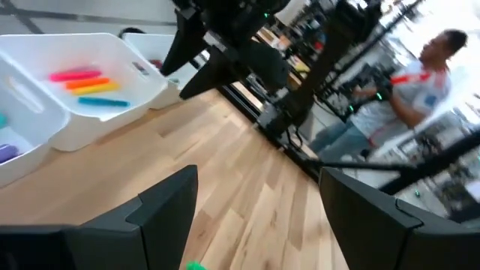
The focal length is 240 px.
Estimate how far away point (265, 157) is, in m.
0.654
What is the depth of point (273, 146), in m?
0.734
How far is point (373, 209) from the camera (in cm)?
7.2
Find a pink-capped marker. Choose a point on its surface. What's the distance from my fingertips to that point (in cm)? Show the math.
Where the fingertips would meet: at (264, 179), depth: about 11.0 cm
Pink-capped marker: at (72, 75), depth: about 39.8 cm
Forward = object depth - fingertip depth = 39.8 - 11.0 = 28.8 cm
Right of the fingertips: about -29.0 cm
Down from the fingertips: about -12.1 cm
Distance = sqrt(forward^2 + right^2 + down^2) = sqrt(28.8^2 + (-29.0)^2 + (-12.1)^2) = 42.6 cm
